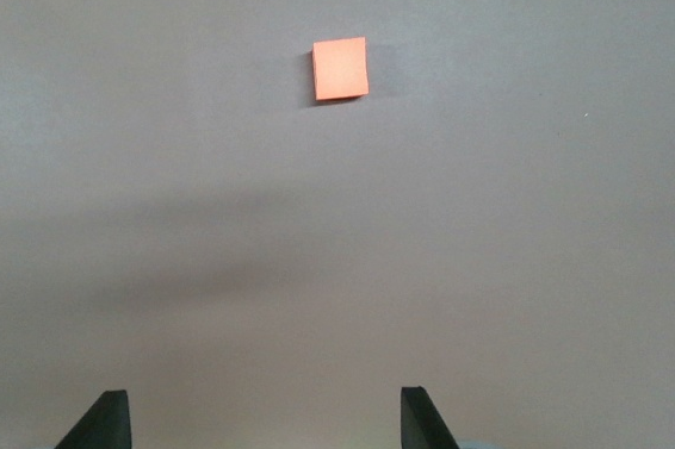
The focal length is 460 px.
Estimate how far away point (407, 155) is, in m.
0.60
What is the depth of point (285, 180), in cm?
60.8
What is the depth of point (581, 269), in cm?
62.8
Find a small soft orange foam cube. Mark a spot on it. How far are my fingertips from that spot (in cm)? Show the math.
Where the fingertips would meet: pixel (265, 394), depth: about 16.4 cm
Small soft orange foam cube: pixel (339, 61), depth: about 53.4 cm
Forward = object depth - fingertip depth = 53.4 - 16.4 = 37.0 cm
Right of the fingertips: about 6.1 cm
Down from the fingertips: about -25.2 cm
Total distance = sqrt(forward^2 + right^2 + down^2) = sqrt(37.0^2 + 6.1^2 + (-25.2)^2) = 45.2 cm
